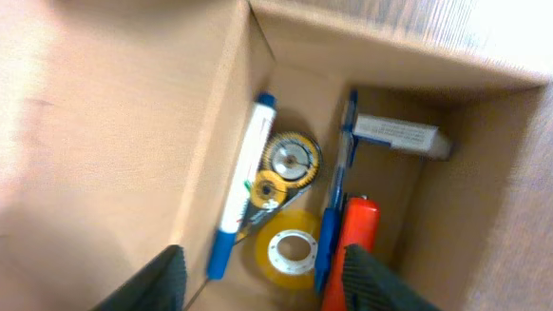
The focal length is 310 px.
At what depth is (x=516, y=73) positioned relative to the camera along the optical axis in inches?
5.14

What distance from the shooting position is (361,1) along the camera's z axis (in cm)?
22.9

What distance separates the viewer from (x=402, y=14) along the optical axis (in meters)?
0.23

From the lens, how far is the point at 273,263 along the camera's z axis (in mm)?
231

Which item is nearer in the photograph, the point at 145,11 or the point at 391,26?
the point at 145,11

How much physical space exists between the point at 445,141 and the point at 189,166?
5.96 inches

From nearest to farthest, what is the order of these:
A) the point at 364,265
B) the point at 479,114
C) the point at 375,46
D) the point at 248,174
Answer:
the point at 364,265 < the point at 375,46 < the point at 479,114 < the point at 248,174

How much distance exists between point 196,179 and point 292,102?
0.12 meters

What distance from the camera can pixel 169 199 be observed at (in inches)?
6.11

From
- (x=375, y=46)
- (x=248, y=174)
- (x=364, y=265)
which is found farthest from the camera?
(x=248, y=174)

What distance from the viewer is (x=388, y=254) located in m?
0.24

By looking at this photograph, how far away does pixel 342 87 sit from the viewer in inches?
9.18

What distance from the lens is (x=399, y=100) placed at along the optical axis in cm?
22.9

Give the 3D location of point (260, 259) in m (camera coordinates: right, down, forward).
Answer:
(-0.012, 0.078, 0.232)

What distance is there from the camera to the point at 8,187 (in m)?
0.19

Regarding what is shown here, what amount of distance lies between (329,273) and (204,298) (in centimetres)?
9.1

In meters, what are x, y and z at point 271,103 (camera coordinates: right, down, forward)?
(-0.004, -0.036, 0.214)

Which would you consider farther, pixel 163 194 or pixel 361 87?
pixel 361 87

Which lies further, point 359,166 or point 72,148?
point 359,166

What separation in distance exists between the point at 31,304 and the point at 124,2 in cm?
18.4

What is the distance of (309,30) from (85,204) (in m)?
0.16

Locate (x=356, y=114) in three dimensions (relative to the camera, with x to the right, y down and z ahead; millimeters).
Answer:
(60, -31, 232)

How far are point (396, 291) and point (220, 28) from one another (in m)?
0.13
